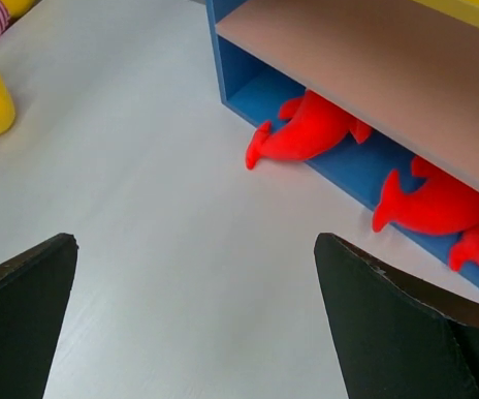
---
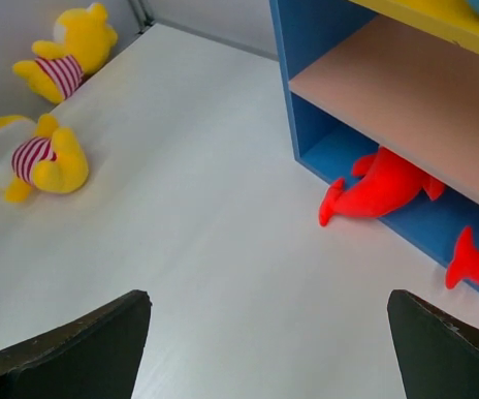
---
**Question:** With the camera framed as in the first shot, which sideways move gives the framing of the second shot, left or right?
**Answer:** left

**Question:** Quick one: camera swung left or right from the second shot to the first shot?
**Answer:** right

